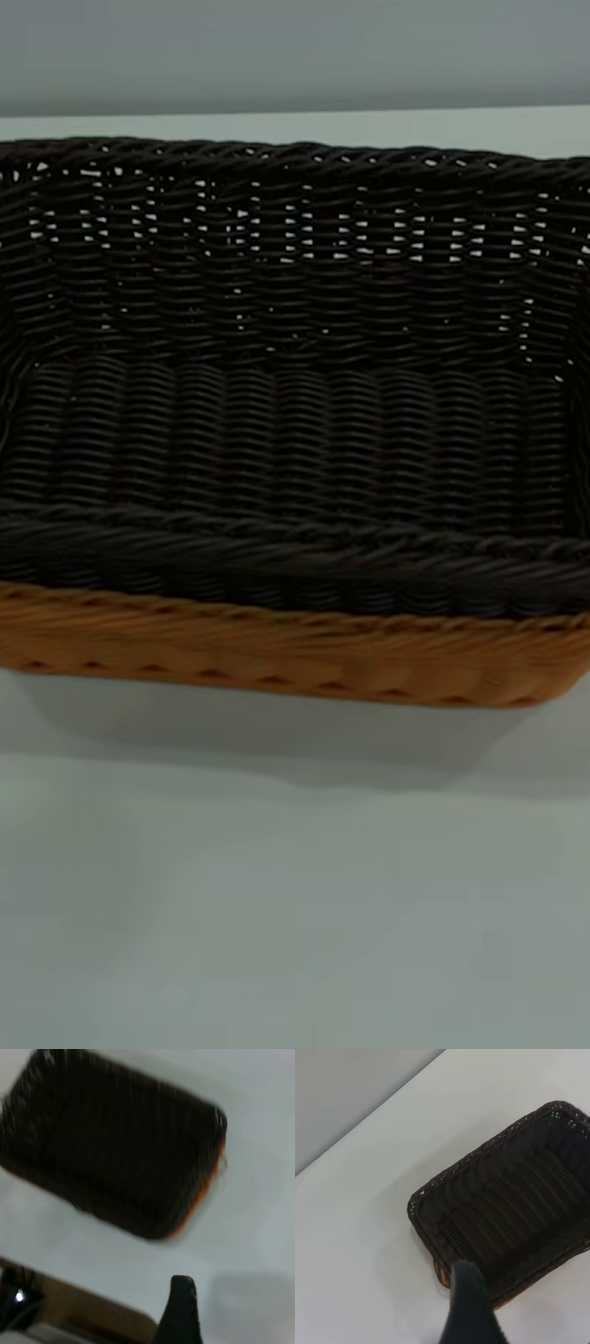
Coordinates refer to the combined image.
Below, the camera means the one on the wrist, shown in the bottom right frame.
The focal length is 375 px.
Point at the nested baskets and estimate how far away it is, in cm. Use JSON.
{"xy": [514, 1221], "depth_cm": 60.5}
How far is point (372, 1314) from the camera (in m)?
0.655
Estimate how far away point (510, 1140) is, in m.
0.585
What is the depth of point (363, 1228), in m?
0.707
